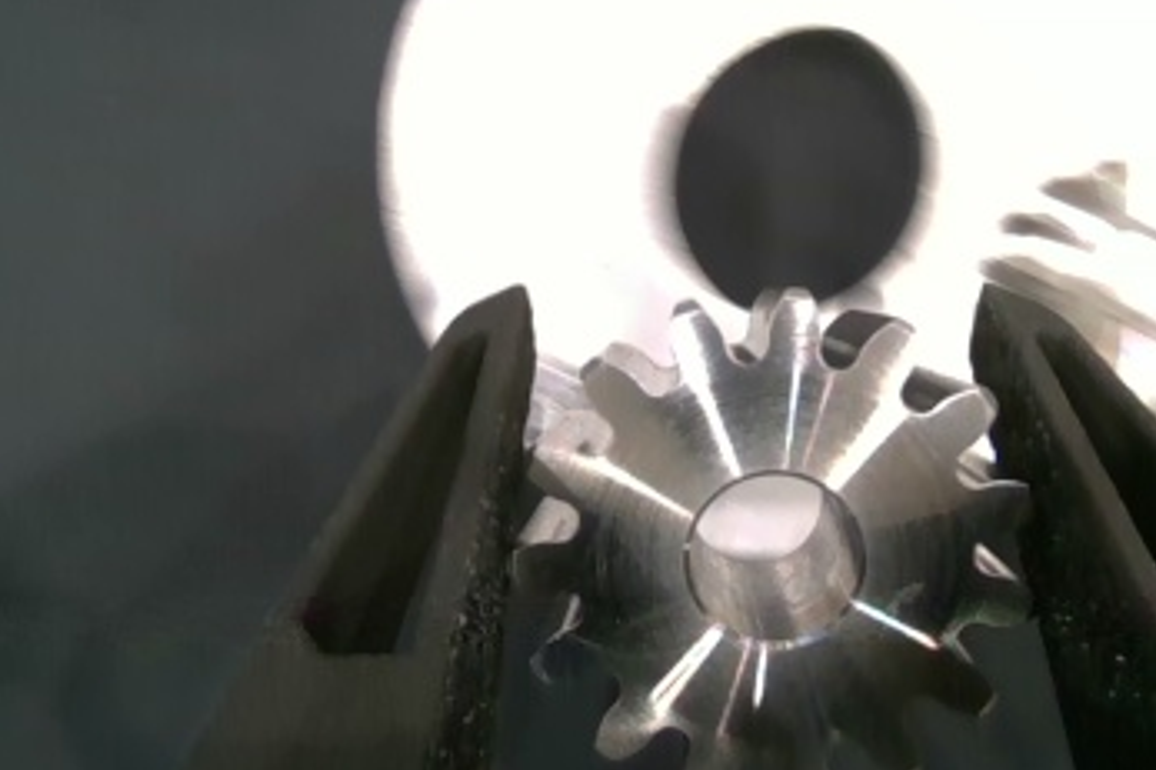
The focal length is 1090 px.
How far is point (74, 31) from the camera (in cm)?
18.8
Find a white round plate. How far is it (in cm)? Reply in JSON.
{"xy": [534, 138], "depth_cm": 18.6}
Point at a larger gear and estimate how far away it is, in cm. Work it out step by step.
Location: (761, 575)
Opposite edges: (561, 628), (987, 464)
Size in pixels = √((987 - 561)² + (628 - 464)²) = 456 px
True size ≈ 4.3 cm
Depth = focal length · true size / size in pixels = 1090 · 4.3 / 456 = 10.3 cm
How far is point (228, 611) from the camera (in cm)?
20.4
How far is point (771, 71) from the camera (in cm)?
18.7
